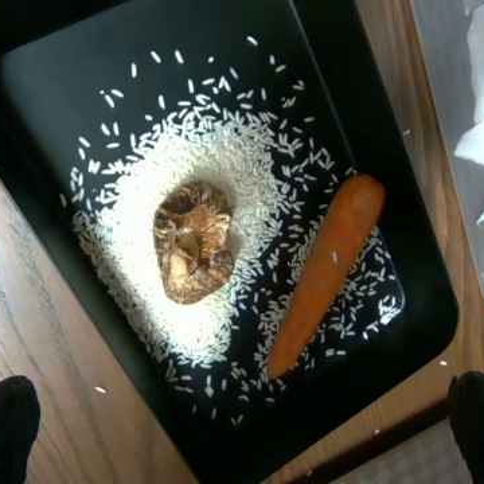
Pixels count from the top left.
what correction lines the end effector up with the black tray @ column 312, row 32? horizontal and vertical
Roughly is fine. Write numbers in words. Answer: right: thirty-nine millimetres; up: seventy-one millimetres
Sideways distance, fingertips to the carrot @ column 347, row 223? Roughly is fine. Write numbers in words. Answer: right: fifty-nine millimetres
By how much should the gripper move forward to bring its tips level with the carrot @ column 347, row 223? Roughly is fine. Write numbers in words. Answer: one hundred sixty-one millimetres
How deep is the black tray @ column 312, row 32 relative to the fingertips, in the gripper's pointing direction? Roughly is fine. Write numbers in words. Answer: two hundred four millimetres
